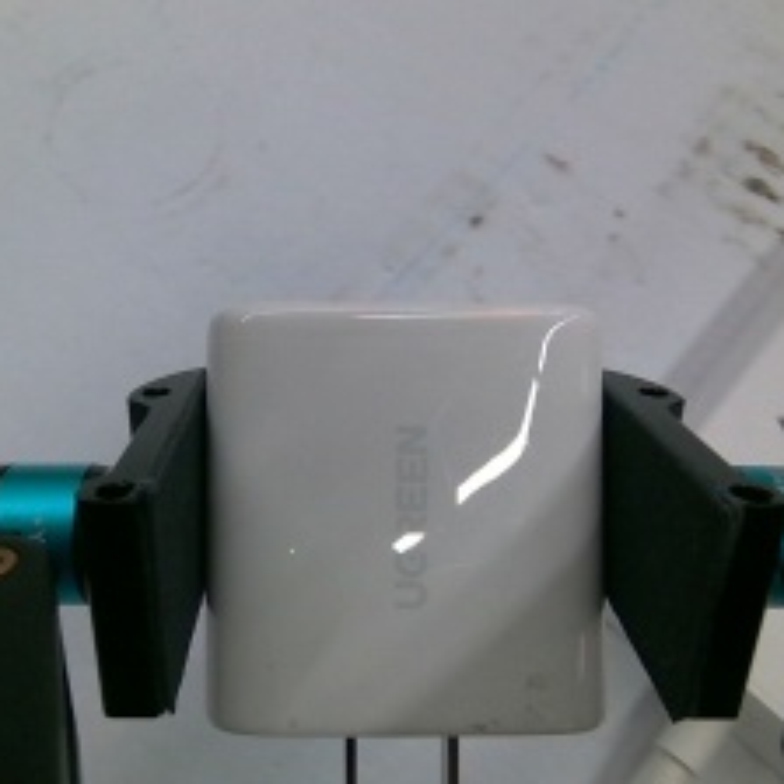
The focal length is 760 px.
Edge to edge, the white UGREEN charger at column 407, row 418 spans 4.8 cm.
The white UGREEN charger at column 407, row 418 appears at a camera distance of 9.3 cm.
